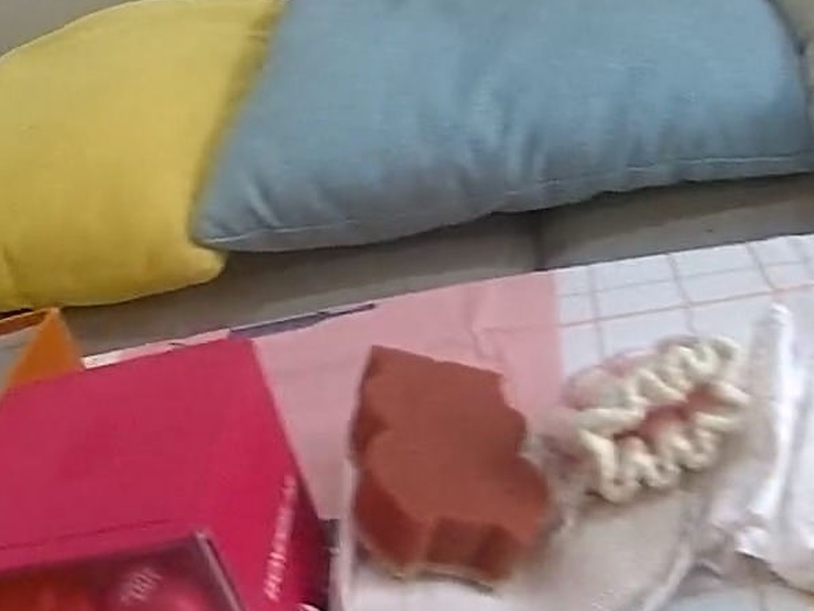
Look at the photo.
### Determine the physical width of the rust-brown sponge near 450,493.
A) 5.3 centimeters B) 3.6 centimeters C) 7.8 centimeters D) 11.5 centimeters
C

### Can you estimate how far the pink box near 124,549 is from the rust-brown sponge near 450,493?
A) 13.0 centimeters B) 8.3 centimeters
A

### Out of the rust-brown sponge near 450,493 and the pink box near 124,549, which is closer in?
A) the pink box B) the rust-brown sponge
A

